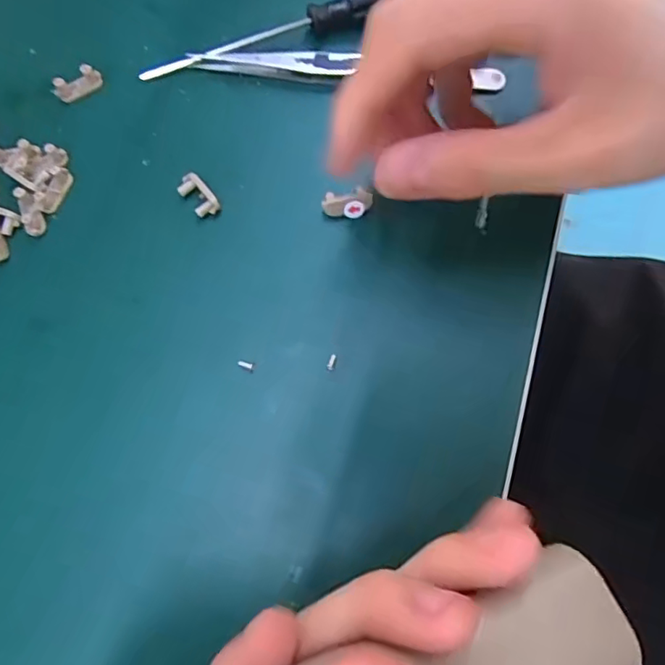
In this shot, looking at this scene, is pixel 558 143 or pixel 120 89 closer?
pixel 558 143

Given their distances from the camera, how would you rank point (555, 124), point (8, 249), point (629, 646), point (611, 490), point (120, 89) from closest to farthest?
point (629, 646), point (555, 124), point (8, 249), point (120, 89), point (611, 490)

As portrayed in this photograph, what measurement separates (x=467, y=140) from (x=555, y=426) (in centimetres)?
22.9

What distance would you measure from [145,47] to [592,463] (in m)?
0.321

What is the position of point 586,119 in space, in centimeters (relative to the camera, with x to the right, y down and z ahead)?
(7.1, -6.0, 15.8)

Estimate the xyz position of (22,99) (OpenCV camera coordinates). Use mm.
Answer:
(-132, -99, 240)

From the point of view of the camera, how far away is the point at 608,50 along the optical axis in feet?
0.495

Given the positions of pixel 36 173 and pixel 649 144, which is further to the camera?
pixel 36 173

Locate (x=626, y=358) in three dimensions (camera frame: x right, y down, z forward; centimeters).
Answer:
(17.4, 1.5, 33.4)

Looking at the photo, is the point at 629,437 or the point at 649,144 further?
the point at 629,437

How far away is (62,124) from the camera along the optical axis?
23.4cm

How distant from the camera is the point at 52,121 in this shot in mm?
235

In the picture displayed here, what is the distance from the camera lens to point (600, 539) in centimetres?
31.4

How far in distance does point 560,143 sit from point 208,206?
12.7 centimetres

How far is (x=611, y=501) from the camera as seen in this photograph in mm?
321

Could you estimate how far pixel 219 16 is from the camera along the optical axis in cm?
24.9

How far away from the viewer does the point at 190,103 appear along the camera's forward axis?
240 mm

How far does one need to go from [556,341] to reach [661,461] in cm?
8.7

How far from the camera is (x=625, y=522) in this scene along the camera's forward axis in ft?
1.033

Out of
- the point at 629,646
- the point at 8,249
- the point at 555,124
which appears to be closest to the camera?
the point at 629,646

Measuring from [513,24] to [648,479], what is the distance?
10.69 inches

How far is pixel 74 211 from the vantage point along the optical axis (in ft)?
0.743

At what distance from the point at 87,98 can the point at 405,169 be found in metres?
0.149
